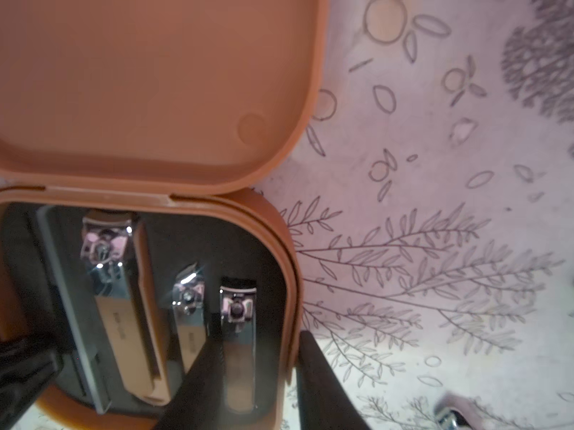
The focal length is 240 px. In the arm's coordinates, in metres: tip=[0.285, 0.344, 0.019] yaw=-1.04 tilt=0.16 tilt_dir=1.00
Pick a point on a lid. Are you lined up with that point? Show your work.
Lid: at (146, 96)
Spot straight below the gripper: (259, 349)
Offset right in the picture ≈ -0.033 m
Offset up in the picture ≈ 0.086 m
Picture right, in the arm's axes = (cos(yaw), sin(yaw)) = (cos(-1.04), sin(-1.04)) = (0.506, -0.862)
Picture up, in the arm's axes = (-sin(yaw), cos(yaw)) = (0.862, 0.506)
Move = offset right × picture right + offset up × picture up = -0.033 × (0.506, -0.862) + 0.086 × (0.862, 0.506) = (0.057, 0.072) m
Goal = tip + move = (0.285, 0.344) + (0.057, 0.072) = (0.342, 0.416) m
Distance to move = √(0.057² + 0.072²) = 0.092 m
Lined up (within 0.02 m)? 0.092 ≥ 0.02, so no
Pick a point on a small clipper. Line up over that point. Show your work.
Small clipper: at (237, 299)
Spot straight below the gripper: (259, 349)
Offset right in the picture ≈ -0.008 m
Offset up in the picture ≈ 0.027 m
Picture right, in the arm's axes = (cos(yaw), sin(yaw)) = (cos(-1.04), sin(-1.04)) = (0.506, -0.862)
Picture up, in the arm's axes = (-sin(yaw), cos(yaw)) = (0.862, 0.506)
Move = offset right × picture right + offset up × picture up = -0.008 × (0.506, -0.862) + 0.027 × (0.862, 0.506) = (0.019, 0.021) m
Goal = tip + move = (0.285, 0.344) + (0.019, 0.021) = (0.304, 0.365) m
Distance to move = √(0.019² + 0.021²) = 0.028 m
Lined up already (within 0.02 m)? 0.028 ≥ 0.02, so no
